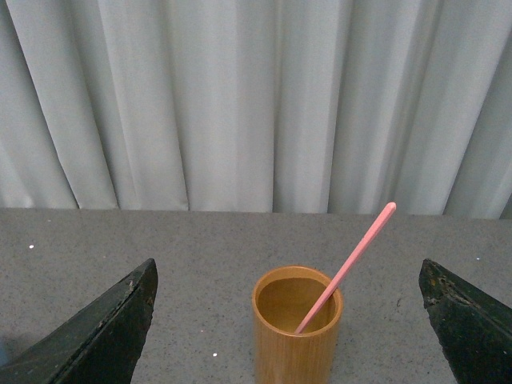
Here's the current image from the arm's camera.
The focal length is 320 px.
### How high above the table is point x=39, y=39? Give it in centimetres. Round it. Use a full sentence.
Point x=39, y=39 is 31 centimetres above the table.

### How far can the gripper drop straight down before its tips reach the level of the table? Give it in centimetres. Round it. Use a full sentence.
To bring its tips level with the table, the hand must descend 29 centimetres.

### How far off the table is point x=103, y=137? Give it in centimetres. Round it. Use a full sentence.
Relative to the table, the height of point x=103, y=137 is 15 centimetres.

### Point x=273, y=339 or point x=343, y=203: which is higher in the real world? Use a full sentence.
Of point x=273, y=339 and point x=343, y=203, point x=273, y=339 is higher.

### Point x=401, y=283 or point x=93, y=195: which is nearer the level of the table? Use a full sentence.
The one that's lower is point x=401, y=283.

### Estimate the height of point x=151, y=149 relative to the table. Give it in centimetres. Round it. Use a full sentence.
Measured up from the table, point x=151, y=149 is at 14 centimetres.

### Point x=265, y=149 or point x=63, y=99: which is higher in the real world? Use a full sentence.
Of point x=265, y=149 and point x=63, y=99, point x=63, y=99 is higher.

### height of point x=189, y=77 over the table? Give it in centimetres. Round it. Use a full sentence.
Relative to the table, the height of point x=189, y=77 is 25 centimetres.

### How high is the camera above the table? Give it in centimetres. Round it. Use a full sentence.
The camera is 36 centimetres above the table.

